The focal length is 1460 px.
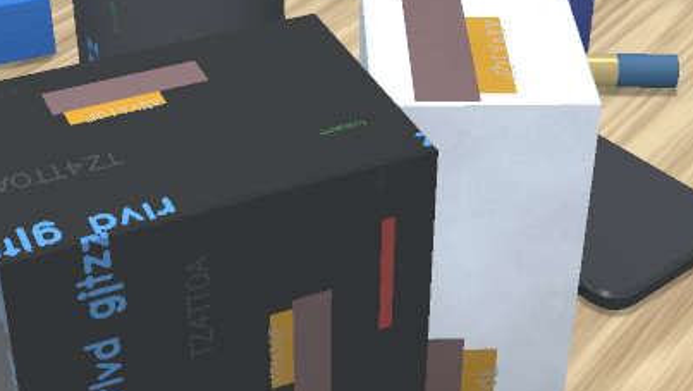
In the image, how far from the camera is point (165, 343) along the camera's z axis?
1.010 feet

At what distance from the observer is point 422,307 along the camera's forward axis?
1.102 ft

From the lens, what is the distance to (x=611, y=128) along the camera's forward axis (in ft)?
1.96

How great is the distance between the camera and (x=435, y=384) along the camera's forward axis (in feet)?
1.47

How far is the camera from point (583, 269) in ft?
1.67

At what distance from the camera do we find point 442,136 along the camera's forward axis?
393mm

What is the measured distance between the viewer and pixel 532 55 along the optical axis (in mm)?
407
